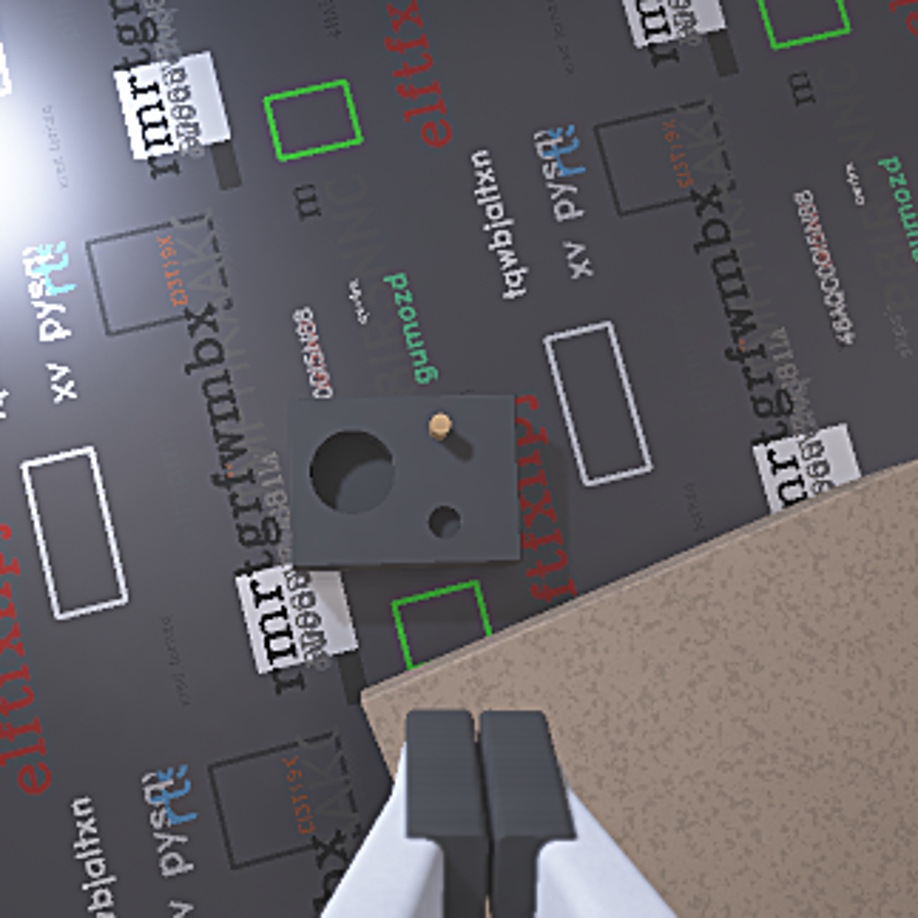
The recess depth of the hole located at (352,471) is 10 millimeters.
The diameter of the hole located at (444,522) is 9 millimeters.
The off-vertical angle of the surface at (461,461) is 90 deg.
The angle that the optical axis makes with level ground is 80 deg.
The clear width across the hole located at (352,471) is 23 millimeters.
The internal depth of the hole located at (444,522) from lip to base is 5 millimeters.
